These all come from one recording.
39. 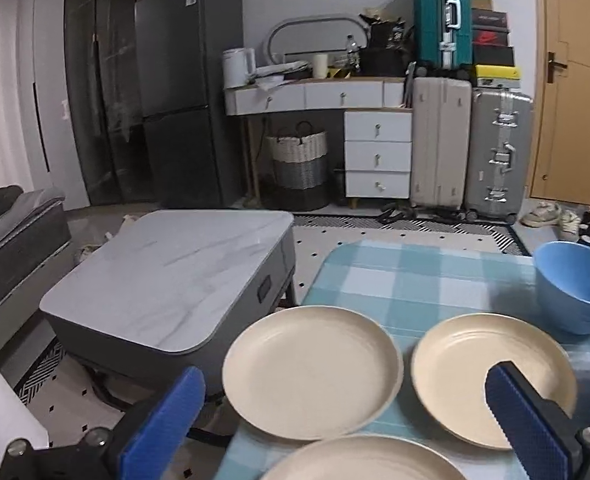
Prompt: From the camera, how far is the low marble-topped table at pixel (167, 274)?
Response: 0.75 m

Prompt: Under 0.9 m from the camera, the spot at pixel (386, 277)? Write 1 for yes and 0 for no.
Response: 1

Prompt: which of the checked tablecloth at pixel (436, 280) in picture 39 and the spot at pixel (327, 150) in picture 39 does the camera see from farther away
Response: the spot at pixel (327, 150) in picture 39

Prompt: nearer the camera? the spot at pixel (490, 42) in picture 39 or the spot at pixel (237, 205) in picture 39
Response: the spot at pixel (490, 42) in picture 39

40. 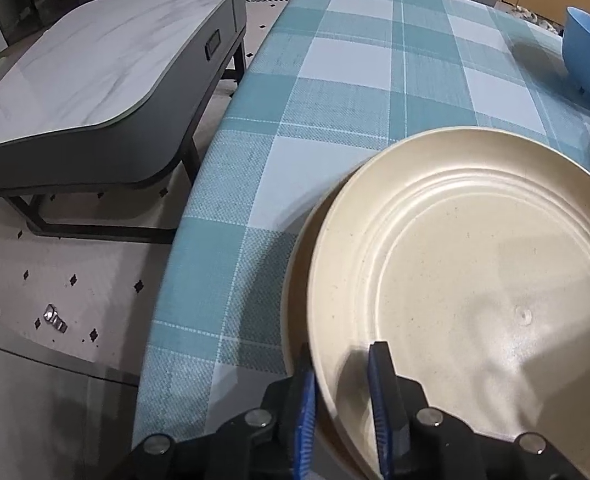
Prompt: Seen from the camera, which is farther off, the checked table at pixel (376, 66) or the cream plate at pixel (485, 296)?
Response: the checked table

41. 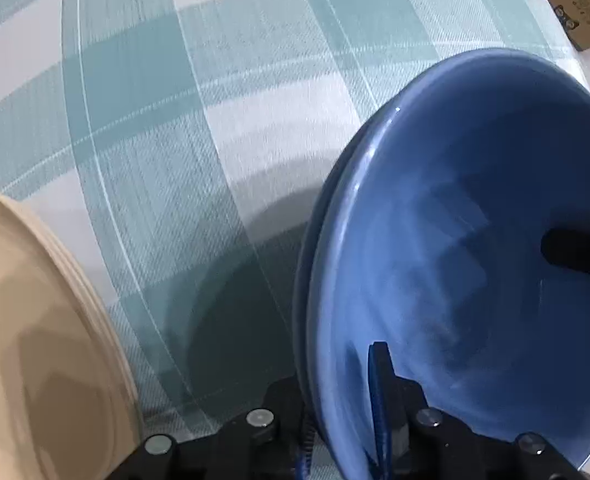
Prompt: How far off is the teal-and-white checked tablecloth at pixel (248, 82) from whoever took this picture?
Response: 0.16 m

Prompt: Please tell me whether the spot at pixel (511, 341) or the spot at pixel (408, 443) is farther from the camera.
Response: the spot at pixel (511, 341)

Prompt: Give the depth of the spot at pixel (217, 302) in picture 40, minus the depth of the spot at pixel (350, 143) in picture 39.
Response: -1.50 m

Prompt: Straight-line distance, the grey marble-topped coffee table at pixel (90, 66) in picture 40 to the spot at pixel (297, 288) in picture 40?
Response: 0.58 m

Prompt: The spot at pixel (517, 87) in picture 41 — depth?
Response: 0.09 m

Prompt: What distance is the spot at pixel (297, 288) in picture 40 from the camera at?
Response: 0.14 m

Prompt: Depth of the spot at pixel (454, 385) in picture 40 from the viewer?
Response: 0.12 m

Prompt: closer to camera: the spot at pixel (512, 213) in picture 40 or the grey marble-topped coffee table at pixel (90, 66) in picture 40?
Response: the spot at pixel (512, 213) in picture 40

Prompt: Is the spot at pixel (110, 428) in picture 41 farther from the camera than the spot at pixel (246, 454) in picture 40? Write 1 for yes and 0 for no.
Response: 1

